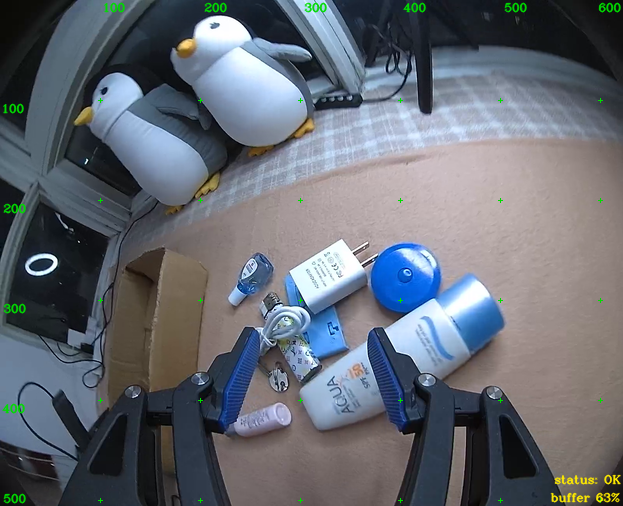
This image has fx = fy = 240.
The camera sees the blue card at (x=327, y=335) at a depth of 17.2 cm.
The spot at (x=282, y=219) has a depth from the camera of 24.2 cm.
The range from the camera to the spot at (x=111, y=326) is 42.0 cm.
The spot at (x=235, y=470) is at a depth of 17.2 cm.
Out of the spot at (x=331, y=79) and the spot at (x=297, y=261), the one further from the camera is the spot at (x=331, y=79).
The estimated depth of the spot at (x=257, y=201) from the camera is 27.1 cm.
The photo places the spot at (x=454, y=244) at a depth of 15.5 cm.
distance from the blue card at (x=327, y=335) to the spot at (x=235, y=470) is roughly 17.9 cm
